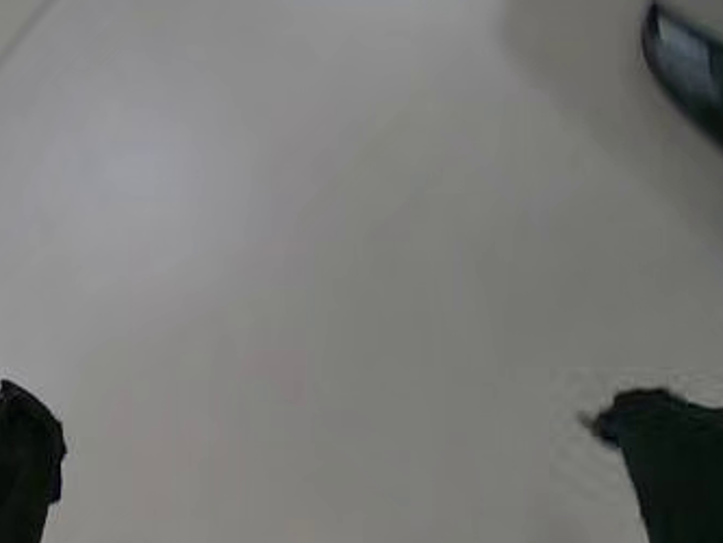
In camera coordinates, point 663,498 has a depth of 10 cm.
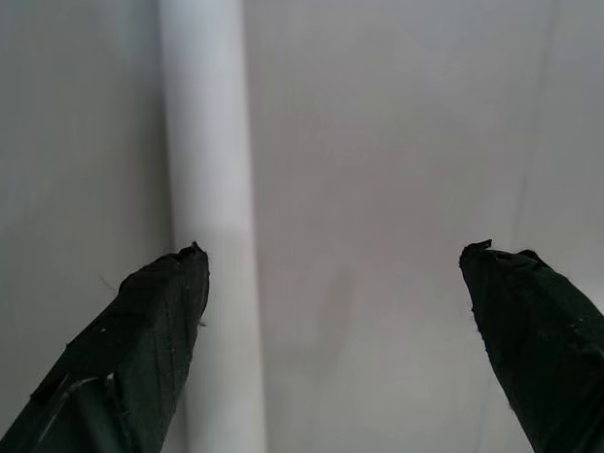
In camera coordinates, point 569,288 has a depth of 7 cm.
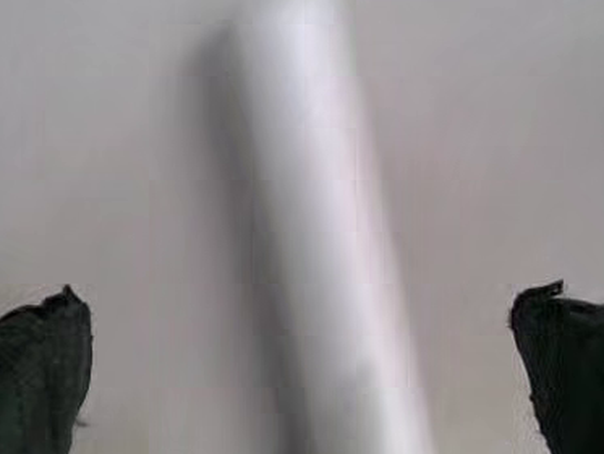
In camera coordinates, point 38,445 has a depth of 8 cm.
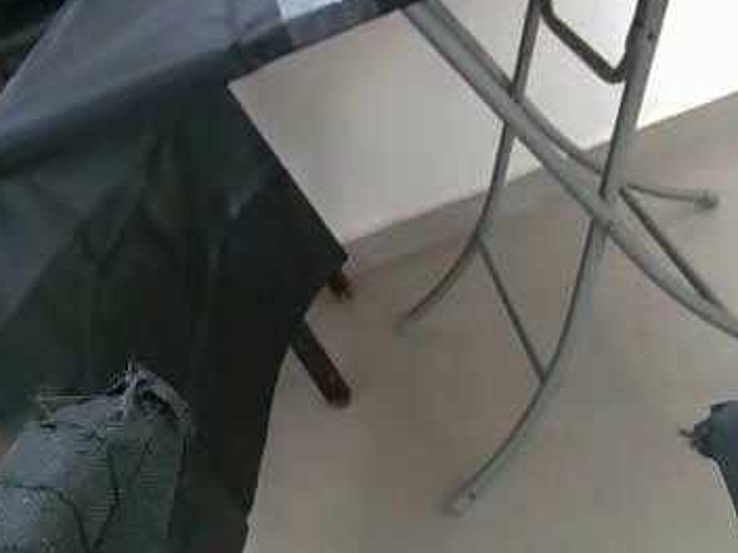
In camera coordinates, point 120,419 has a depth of 9 cm.
